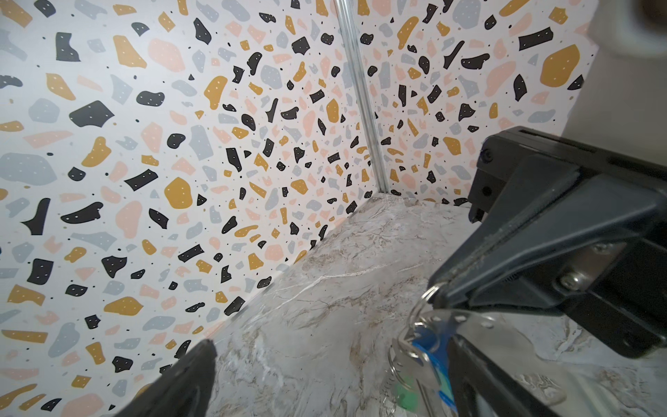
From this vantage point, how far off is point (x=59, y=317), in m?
0.443 m
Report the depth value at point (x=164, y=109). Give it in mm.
492 mm
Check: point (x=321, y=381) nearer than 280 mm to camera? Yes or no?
no
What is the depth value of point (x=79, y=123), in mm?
418 mm
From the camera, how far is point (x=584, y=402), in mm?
303 mm
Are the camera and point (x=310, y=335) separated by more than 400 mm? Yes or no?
yes
